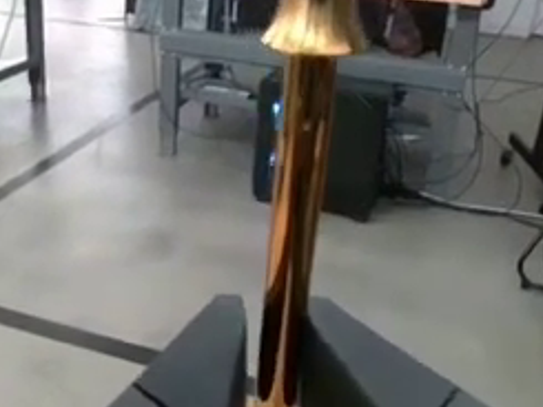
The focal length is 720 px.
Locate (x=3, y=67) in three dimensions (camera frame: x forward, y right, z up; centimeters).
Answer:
(345.7, -133.2, 67.4)

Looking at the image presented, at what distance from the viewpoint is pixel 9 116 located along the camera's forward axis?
11.179 ft

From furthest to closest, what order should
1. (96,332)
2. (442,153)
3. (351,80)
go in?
(442,153), (351,80), (96,332)

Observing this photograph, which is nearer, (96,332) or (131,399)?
(131,399)

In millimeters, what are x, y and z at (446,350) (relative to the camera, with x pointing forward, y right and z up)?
(2011, 472, -404)

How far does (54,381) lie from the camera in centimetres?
174.6

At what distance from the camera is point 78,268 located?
222.9 centimetres

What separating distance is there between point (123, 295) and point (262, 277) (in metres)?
0.446

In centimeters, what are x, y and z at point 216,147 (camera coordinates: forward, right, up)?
(325.0, -25.9, 25.4)

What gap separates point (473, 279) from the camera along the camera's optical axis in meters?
2.372

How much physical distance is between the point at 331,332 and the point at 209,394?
0.024 meters

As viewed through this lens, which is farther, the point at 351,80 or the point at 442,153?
the point at 442,153

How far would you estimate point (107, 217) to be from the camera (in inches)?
100.52

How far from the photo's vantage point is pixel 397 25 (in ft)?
9.129

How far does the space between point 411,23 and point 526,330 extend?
1.248 meters

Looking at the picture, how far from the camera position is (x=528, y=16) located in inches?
190.25

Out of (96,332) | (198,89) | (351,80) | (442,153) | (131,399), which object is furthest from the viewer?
(198,89)

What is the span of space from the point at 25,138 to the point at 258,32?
45.16 inches

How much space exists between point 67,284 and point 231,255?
54.6 centimetres

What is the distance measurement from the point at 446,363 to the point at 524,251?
30.58 inches

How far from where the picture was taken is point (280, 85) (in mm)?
2624

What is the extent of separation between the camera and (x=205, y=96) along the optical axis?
3.166 m
